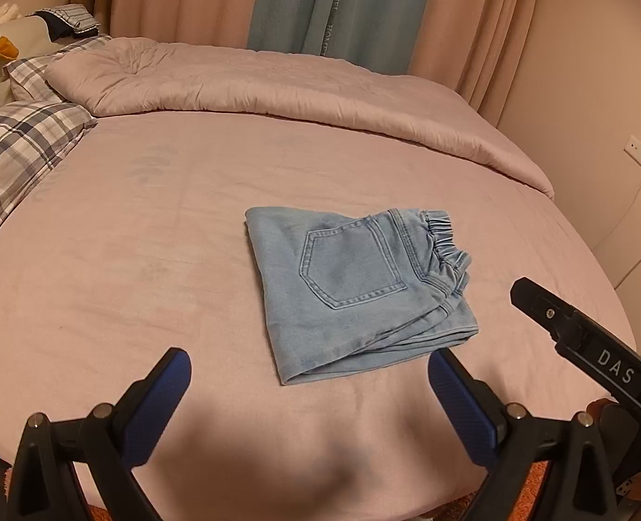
What is the Euclidean distance between the surface at x=152, y=338 and the folded pink quilt at x=293, y=92? Round it.
62 cm
From where this photo was taken, how far away is the surface at x=192, y=133? Round it.
50 cm
Estimate the distance from the camera to the surface at x=152, y=338. Round it.
21 cm
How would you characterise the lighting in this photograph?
Soft, warm indoor lighting
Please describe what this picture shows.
The picture shows a pair of folded light blue jeans on a bed with pink bedding, with plaid pillows to the left, curtains behind and two dark gripper arms in the foreground.
Depth reading at the folded pink quilt at x=293, y=92? Round it.
60 cm
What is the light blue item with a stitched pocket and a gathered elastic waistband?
It is a folded pair of denim trousers.
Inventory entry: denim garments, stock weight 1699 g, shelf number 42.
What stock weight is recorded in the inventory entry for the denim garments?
The recorded stock weight is 1699 g.
